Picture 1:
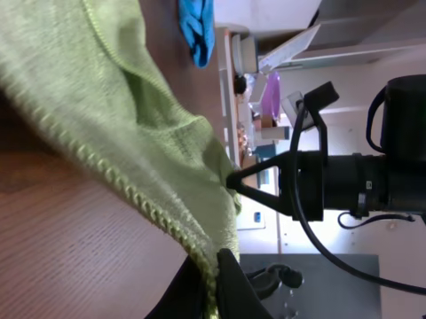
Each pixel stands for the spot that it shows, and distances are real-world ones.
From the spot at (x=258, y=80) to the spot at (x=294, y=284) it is 1.53m.
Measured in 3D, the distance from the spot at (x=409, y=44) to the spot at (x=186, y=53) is 2.19m.
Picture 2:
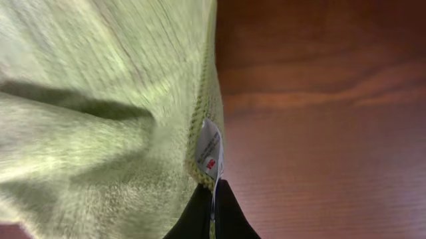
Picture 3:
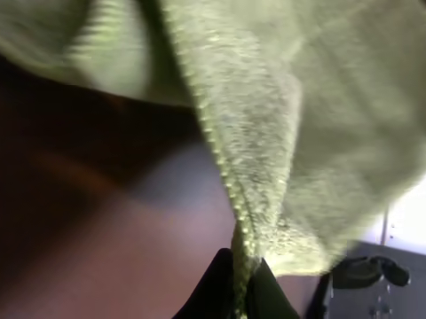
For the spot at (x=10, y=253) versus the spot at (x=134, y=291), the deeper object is the spot at (x=134, y=291).
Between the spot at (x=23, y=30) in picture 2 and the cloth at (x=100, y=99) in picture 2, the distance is 0.10m.
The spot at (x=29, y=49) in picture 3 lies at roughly 0.07m from the camera.
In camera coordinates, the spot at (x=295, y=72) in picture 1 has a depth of 2.95m.
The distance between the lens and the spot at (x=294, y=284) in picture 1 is 2.10m.
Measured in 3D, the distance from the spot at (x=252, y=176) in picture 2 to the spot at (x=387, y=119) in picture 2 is 0.14m.
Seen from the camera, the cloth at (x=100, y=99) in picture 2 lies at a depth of 0.22m.
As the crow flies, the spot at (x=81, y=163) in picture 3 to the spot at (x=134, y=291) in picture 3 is 0.06m.
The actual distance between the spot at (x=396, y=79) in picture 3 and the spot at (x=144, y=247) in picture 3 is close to 0.21m.
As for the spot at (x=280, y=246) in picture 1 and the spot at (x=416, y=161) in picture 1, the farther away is the spot at (x=280, y=246) in picture 1.
